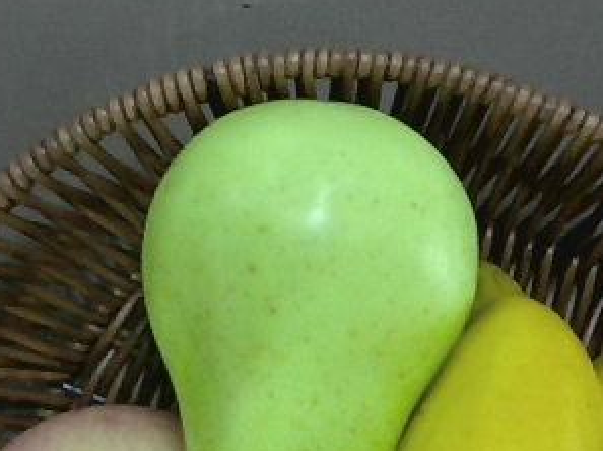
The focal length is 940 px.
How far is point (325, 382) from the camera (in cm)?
16.8
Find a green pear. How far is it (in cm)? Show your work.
Position in the image: (311, 259)
Opposite edges: (143, 248), (420, 397)
Size in the image = sqrt((420 - 143)^2 + (397 - 248)^2) = 315 px
Physical size: about 6.0 cm
Depth = focal length * physical size / size in the image = 940 * 6.0 / 315 = 17.9 cm
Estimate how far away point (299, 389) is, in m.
0.17
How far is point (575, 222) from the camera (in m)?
0.23
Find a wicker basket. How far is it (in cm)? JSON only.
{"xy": [13, 328], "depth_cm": 22.8}
